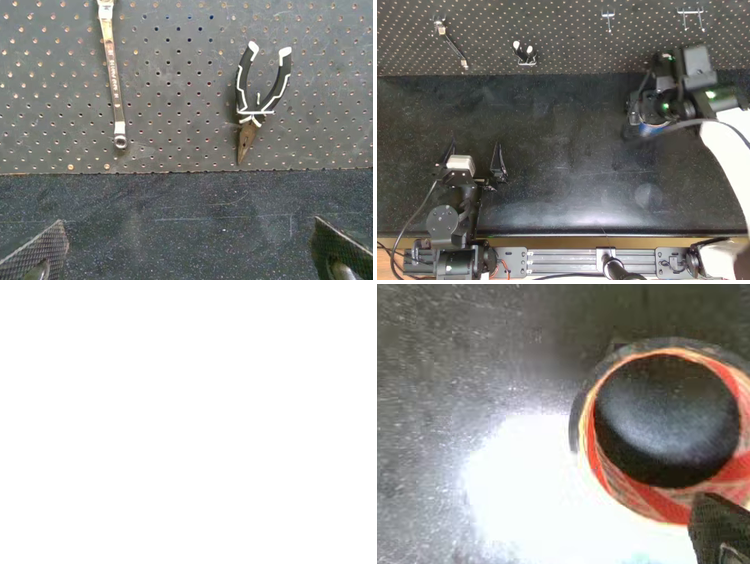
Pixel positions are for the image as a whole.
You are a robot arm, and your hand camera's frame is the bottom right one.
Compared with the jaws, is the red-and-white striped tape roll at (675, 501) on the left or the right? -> Right
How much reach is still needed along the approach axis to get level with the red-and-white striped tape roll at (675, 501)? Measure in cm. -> 6.0 cm
